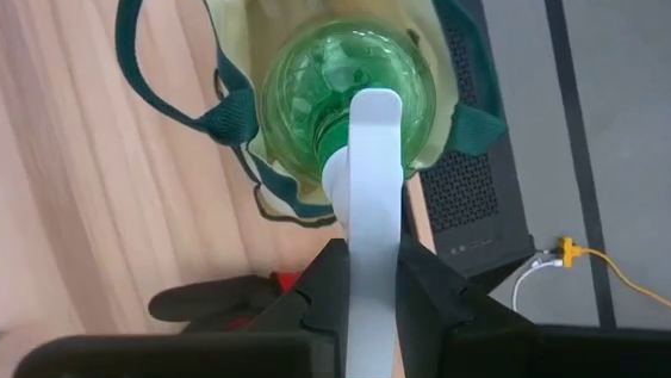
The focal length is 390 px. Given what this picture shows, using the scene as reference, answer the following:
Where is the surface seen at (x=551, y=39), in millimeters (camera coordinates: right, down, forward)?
(769, -532, 1375)

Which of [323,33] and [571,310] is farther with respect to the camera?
[571,310]

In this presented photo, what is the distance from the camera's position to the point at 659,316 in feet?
5.163

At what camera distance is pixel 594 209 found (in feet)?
4.809

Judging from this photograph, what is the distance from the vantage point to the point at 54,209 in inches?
11.75

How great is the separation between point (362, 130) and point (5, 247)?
1.089 ft

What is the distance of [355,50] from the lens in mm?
164

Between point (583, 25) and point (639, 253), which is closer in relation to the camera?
point (583, 25)

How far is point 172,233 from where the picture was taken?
31.9cm

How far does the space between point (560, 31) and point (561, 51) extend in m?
0.071

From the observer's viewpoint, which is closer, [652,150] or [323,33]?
[323,33]

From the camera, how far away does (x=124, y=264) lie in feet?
1.024

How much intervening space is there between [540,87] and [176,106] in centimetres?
139.8

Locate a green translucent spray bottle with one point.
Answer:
(352,91)

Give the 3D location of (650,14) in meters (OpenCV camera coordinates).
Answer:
(1.192, -0.660, 1.465)

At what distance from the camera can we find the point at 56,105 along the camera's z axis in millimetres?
295

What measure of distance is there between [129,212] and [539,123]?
4.670 ft

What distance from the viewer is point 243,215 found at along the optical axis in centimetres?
33.2
